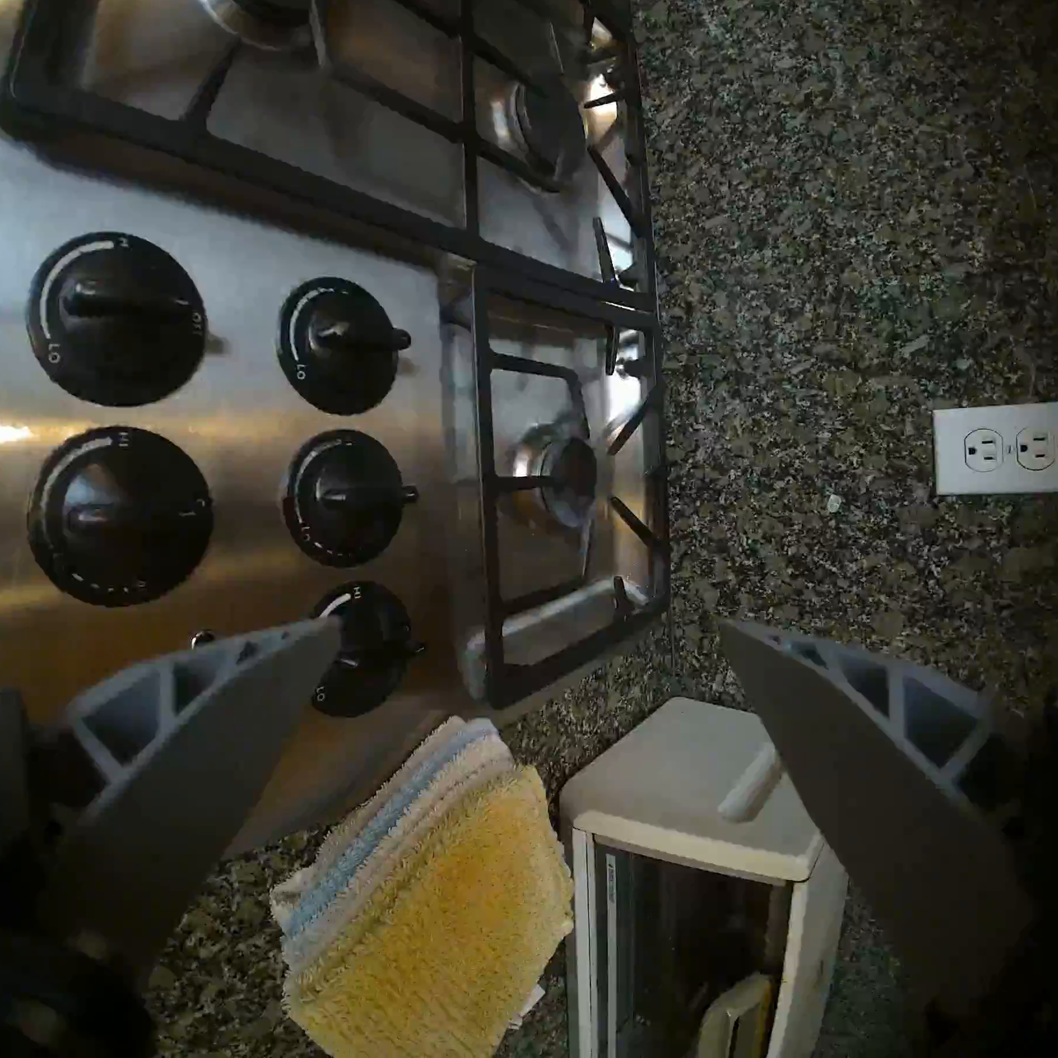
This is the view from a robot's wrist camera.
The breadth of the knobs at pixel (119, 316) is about 6.8cm.
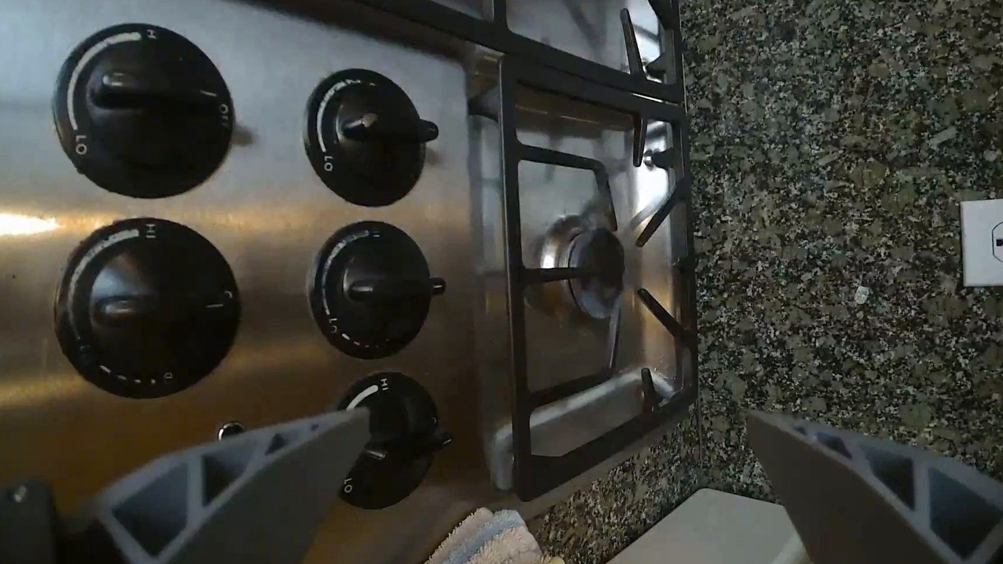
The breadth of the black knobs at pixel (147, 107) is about 6.8cm.
